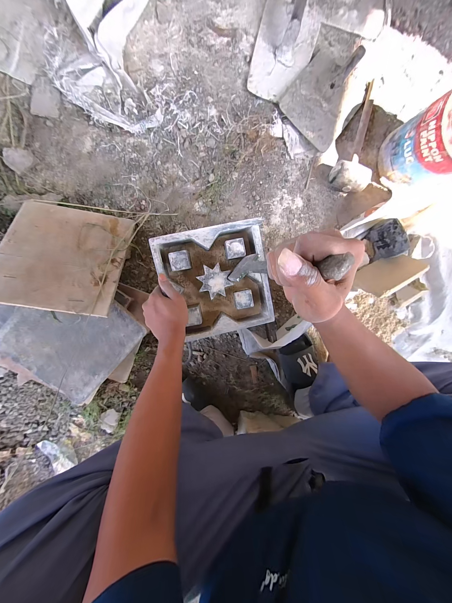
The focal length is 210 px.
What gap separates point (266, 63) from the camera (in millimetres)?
507

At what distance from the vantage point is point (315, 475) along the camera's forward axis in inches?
13.98

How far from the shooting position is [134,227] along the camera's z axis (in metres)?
0.515

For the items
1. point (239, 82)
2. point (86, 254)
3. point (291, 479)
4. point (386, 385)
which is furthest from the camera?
point (239, 82)

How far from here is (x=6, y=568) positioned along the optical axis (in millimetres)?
181

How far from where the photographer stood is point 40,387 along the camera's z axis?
1.775 ft

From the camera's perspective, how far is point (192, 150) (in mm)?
522

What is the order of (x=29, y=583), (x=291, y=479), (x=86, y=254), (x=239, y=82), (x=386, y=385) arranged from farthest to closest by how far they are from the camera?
(x=239, y=82)
(x=86, y=254)
(x=291, y=479)
(x=386, y=385)
(x=29, y=583)

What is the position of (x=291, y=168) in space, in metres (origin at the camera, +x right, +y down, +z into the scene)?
(0.177, -0.357, 0.550)

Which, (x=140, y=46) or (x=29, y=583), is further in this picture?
(x=140, y=46)

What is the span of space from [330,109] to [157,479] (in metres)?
0.835

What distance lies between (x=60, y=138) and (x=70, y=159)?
46mm

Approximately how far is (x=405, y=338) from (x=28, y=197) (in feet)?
3.613

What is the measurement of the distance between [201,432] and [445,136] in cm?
80.1

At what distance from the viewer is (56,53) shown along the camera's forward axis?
45.3 centimetres

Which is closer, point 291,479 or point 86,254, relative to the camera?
point 291,479

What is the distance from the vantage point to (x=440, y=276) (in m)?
0.602

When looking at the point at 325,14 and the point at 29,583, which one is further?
the point at 325,14

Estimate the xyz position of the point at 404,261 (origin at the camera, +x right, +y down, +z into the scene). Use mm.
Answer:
(493, -112, 567)

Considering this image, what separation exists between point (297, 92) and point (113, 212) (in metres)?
0.552

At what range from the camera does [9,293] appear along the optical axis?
1.333 feet

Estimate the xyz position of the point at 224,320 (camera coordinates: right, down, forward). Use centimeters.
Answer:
(-0.3, 4.2, 45.2)

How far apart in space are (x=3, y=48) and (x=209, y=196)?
0.530 meters
